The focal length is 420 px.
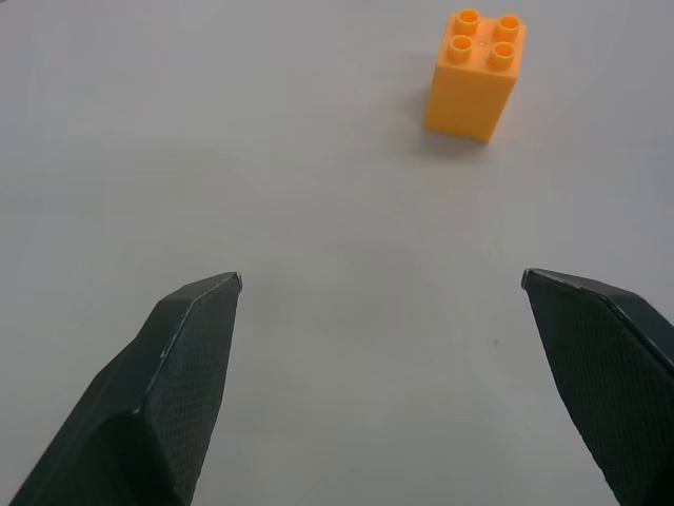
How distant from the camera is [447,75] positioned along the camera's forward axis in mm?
165

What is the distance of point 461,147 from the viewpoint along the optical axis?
183 mm

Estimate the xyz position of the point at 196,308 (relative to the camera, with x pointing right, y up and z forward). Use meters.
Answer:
(-0.025, -0.010, 0.074)

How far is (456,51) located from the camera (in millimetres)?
159

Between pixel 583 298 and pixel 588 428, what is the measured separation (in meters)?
0.024

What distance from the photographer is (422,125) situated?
189 mm

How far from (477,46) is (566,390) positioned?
0.459 ft

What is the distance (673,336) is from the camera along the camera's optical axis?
0.211 feet

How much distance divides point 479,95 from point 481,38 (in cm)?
2.4

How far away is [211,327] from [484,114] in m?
0.147

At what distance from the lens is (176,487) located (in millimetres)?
62

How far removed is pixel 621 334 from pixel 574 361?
14mm

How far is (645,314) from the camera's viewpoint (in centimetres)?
6.9

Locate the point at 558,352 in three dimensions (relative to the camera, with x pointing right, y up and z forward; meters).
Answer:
(0.046, -0.020, 0.085)

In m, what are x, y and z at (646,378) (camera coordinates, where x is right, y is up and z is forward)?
(0.047, -0.019, 0.062)

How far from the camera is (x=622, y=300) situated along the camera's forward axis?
0.237 ft

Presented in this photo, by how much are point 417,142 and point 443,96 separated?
2.2cm

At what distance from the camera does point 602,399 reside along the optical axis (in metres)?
0.071
